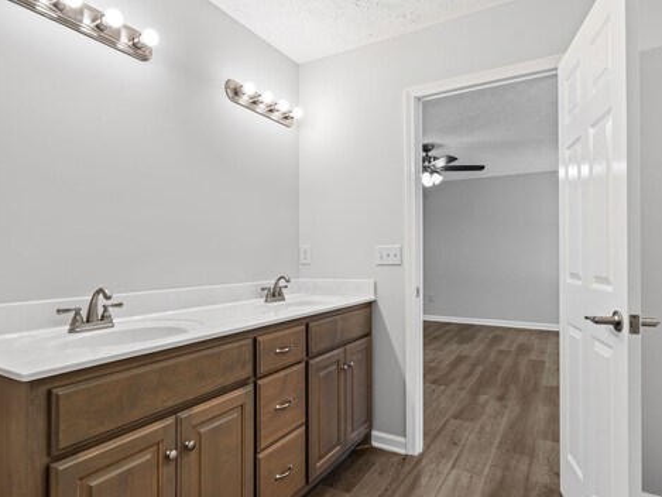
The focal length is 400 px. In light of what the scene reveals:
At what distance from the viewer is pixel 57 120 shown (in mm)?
1441

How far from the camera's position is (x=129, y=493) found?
1052mm

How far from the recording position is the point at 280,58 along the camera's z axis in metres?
2.54

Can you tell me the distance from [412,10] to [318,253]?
4.72 feet

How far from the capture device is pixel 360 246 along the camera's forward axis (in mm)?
2428

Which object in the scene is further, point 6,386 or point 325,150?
point 325,150

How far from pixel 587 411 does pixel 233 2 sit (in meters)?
2.42

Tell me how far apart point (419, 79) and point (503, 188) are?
167 inches

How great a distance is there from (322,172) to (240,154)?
566mm

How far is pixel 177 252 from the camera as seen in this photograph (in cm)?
186

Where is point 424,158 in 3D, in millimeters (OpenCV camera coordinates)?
(1003, -960, 4366)

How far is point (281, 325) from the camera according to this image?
1.63 m

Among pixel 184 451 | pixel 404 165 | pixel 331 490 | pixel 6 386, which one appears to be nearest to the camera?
pixel 6 386

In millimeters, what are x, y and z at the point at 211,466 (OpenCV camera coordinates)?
(-385, 702, 1288)

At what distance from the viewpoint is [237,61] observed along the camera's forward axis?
2.22 metres

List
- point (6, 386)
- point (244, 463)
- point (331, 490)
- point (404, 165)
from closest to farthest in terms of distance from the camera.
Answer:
point (6, 386), point (244, 463), point (331, 490), point (404, 165)

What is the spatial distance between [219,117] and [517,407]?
2.74 metres

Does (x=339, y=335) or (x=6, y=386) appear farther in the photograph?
(x=339, y=335)

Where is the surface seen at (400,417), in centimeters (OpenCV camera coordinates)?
(39, 96, 228)

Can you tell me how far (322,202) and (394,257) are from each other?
0.61 m

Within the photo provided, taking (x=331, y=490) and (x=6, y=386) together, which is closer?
(x=6, y=386)

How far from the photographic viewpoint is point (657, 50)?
1.68m

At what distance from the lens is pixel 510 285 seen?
5902mm
